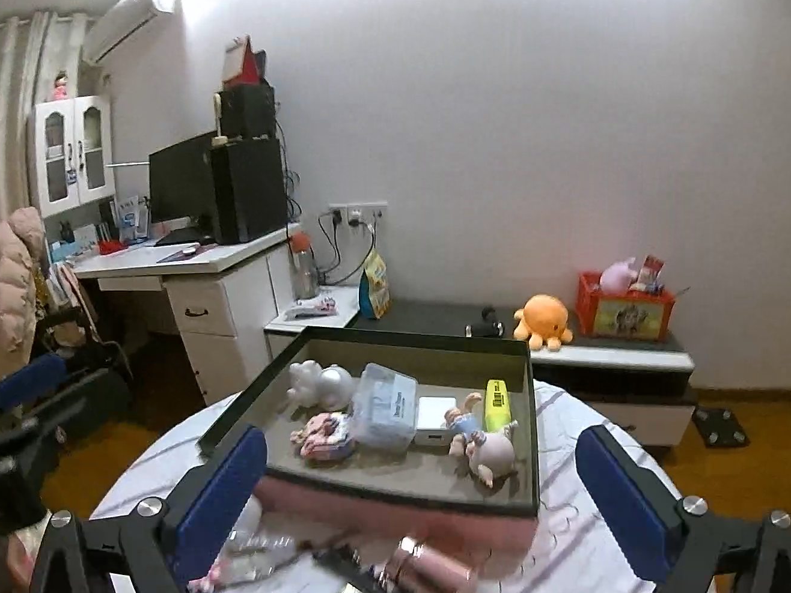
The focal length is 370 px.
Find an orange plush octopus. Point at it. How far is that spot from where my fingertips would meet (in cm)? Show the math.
Where the fingertips would meet: at (421, 425), depth ≈ 12.9 cm
Orange plush octopus: at (543, 321), depth ≈ 106.8 cm
Forward = object depth - fingertip depth = 106.8 - 12.9 = 93.9 cm
Right of the fingertips ≈ 37.4 cm
Down from the fingertips ≈ -4.3 cm
Total distance = sqrt(forward^2 + right^2 + down^2) = sqrt(93.9^2 + 37.4^2 + (-4.3)^2) = 101.2 cm
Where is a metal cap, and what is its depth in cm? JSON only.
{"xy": [432, 573], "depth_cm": 18.6}
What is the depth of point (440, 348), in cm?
42.6
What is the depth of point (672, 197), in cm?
104.6
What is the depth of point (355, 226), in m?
1.36
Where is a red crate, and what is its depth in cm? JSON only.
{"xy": [624, 312], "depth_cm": 106.7}
